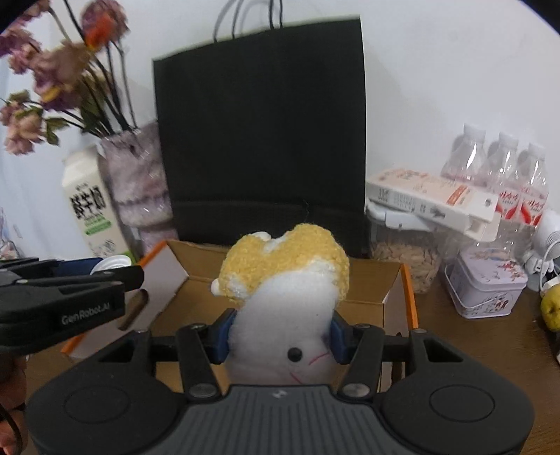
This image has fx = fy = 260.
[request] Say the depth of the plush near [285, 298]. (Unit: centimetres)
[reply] 12.0 centimetres.
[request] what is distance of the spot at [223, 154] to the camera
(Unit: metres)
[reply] 0.277 metres.
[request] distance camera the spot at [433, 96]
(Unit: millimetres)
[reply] 259 millimetres.
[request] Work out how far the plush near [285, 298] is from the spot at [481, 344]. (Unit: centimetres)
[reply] 28.6 centimetres.
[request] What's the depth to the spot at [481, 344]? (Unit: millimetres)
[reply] 235 millimetres.
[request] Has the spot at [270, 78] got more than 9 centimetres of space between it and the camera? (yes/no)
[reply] Yes.
